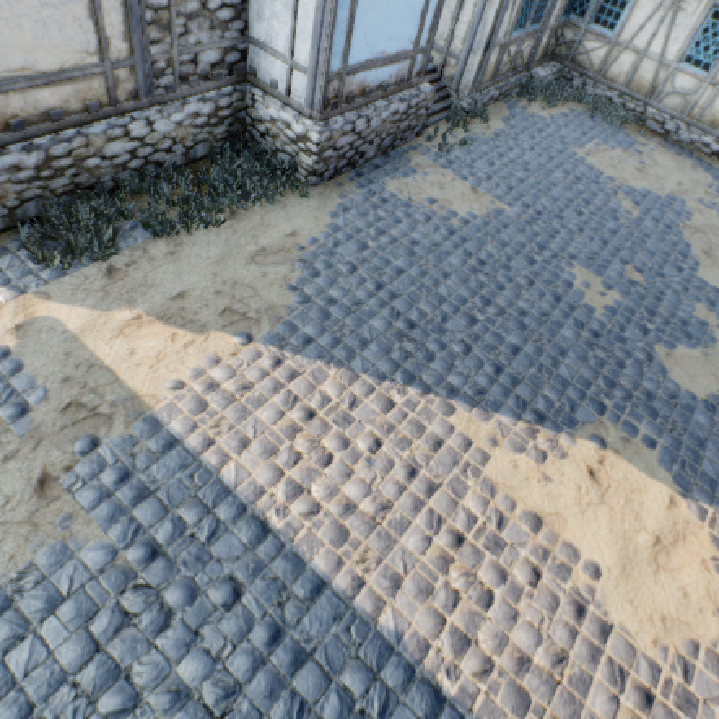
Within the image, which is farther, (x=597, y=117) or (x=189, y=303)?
(x=597, y=117)

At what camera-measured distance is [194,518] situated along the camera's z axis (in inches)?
194

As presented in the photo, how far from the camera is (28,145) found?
6.28 m

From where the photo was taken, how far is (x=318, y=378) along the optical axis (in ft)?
20.2

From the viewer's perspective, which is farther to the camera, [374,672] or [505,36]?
[505,36]

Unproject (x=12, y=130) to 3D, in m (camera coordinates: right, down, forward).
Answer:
(-4.13, -2.75, 6.14)

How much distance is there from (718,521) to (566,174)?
7.30 metres

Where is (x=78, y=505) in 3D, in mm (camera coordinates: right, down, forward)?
(-2499, 1277, 4825)

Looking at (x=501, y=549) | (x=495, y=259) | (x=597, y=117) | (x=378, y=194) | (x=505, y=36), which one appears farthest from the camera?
(x=597, y=117)

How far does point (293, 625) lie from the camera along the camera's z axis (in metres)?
4.55

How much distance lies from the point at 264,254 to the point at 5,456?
3.85 metres

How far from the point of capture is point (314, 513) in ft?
16.9

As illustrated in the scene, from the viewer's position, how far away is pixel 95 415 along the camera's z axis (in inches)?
212

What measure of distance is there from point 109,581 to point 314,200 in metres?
5.98

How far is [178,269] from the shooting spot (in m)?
6.83

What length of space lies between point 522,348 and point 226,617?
4790 millimetres

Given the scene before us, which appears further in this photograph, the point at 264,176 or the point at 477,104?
the point at 477,104

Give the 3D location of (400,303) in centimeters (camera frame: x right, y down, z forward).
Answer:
(59, -81, 719)

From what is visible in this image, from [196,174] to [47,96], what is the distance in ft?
7.53

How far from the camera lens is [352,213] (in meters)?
8.28

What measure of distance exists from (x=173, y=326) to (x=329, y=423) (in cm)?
223

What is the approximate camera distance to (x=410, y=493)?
5468 mm

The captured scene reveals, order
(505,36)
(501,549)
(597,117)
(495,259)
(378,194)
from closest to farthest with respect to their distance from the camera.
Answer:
(501,549) → (495,259) → (378,194) → (505,36) → (597,117)
